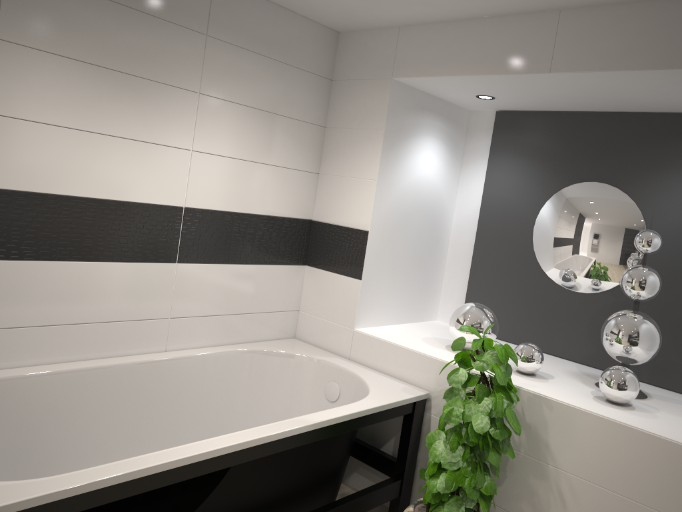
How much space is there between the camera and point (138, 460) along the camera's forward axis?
182 centimetres

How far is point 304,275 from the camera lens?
3.59 metres

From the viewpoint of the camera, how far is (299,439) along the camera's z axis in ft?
7.56

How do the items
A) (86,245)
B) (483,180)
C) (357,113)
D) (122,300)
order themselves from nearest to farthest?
(86,245) → (122,300) → (357,113) → (483,180)

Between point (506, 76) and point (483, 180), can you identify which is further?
point (483, 180)

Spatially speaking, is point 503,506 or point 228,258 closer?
point 503,506

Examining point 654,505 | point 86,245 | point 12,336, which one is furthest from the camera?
point 86,245

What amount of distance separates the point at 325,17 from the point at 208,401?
7.05 ft

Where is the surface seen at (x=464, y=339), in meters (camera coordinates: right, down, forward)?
(0.54, 0.45, 2.57)

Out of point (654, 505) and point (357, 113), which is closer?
point (654, 505)

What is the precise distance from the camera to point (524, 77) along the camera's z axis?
275 cm

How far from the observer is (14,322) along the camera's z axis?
2410 millimetres

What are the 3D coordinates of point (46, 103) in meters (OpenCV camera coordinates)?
(-1.18, -0.53, 2.37)

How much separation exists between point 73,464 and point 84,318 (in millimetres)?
624

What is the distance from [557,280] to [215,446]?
220 centimetres

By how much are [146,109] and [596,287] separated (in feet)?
8.18

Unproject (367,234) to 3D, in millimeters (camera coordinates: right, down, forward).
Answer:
(146, -12, 3276)

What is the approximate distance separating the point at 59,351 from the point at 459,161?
2.57 meters

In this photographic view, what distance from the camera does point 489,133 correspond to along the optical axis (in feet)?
12.3

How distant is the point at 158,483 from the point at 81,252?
1.15 m

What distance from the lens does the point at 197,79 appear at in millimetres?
2854

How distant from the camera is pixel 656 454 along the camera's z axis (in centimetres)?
226

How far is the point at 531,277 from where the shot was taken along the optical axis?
3486mm
